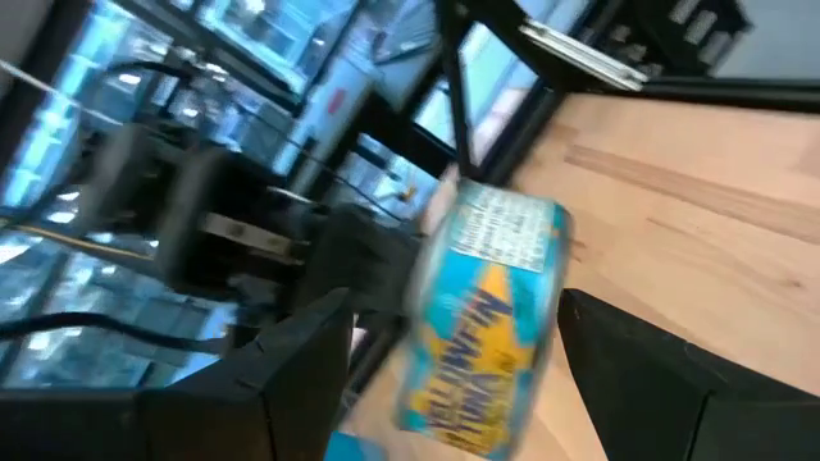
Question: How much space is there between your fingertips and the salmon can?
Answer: 1.7 cm

